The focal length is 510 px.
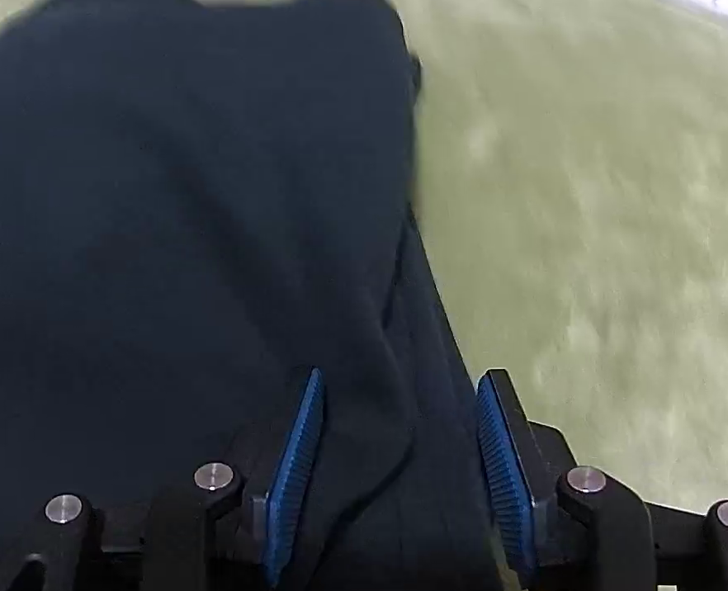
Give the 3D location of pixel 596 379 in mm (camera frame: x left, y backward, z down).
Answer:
(-75, -154, 29)

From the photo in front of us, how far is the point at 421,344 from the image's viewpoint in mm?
134

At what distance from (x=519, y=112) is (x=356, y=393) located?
0.596 ft

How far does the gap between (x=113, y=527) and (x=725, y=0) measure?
22.28 inches

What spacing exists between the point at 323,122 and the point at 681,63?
0.913 feet

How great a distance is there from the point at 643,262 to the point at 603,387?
6.1cm

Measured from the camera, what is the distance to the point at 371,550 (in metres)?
0.10

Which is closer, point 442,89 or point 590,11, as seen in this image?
point 442,89

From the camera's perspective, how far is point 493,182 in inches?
8.10

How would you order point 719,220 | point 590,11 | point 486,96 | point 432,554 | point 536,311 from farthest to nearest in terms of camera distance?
point 590,11 → point 486,96 → point 719,220 → point 536,311 → point 432,554

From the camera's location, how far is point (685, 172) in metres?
0.21

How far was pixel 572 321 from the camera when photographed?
0.546 feet

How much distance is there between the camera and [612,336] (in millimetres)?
162

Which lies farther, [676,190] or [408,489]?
[676,190]

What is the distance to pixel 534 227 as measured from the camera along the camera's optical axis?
191 mm

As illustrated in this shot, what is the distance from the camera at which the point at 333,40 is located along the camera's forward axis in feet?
0.64

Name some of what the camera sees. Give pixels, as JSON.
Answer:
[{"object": "small garment", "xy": [127, 271]}]

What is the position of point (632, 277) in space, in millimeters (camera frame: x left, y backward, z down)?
(-102, -176, -5)
